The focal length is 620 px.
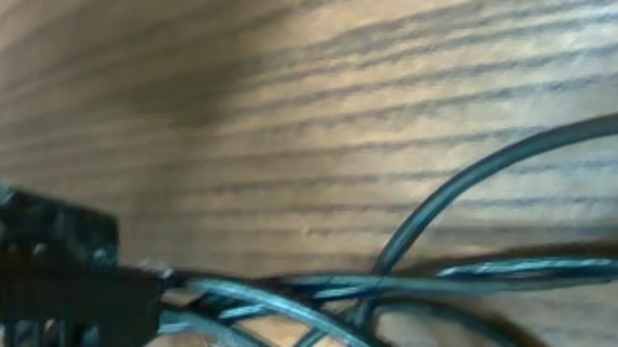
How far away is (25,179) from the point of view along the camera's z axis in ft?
0.77

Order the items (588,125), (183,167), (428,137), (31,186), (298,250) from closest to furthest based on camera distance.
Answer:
(588,125)
(428,137)
(298,250)
(183,167)
(31,186)

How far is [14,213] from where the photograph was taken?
5.24 inches

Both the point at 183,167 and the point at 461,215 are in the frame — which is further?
the point at 183,167

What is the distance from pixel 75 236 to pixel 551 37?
113 millimetres

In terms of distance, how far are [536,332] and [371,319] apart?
41mm

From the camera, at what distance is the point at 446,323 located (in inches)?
5.72

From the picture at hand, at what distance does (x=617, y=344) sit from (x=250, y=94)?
0.362 ft

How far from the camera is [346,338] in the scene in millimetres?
155

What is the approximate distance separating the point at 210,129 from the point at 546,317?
10.5 centimetres

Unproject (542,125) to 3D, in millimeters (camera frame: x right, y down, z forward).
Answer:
(50, -10, 131)

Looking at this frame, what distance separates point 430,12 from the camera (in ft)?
0.47

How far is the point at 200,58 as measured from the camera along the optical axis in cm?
18.5

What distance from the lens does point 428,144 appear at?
0.15 metres

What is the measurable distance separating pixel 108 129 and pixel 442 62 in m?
0.12

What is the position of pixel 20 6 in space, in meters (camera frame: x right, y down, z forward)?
(-0.105, -0.061, 0.234)

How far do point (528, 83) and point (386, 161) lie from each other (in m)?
0.04

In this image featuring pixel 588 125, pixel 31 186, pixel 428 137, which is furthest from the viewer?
pixel 31 186

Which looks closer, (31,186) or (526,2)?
(526,2)

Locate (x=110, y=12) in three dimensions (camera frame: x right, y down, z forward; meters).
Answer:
(-0.064, -0.053, 0.206)

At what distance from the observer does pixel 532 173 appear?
0.433 ft

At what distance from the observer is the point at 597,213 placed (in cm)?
12.5

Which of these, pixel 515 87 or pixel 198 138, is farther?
pixel 198 138
